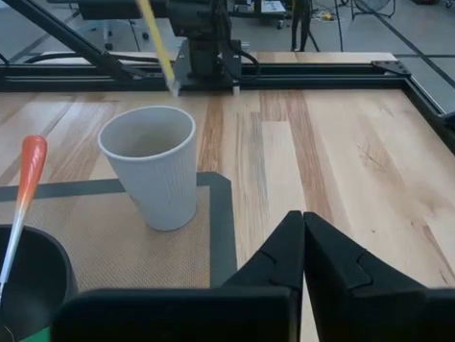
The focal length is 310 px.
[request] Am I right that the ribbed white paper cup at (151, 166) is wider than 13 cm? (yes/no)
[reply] No.
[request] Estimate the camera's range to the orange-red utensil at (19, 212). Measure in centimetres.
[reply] 22.8 cm.
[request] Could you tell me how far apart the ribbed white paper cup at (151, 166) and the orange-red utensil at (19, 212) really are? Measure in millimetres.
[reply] 98 mm.
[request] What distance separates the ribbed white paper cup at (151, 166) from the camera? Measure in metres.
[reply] 0.249 m.
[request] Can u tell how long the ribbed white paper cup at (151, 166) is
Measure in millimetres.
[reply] 116 mm.
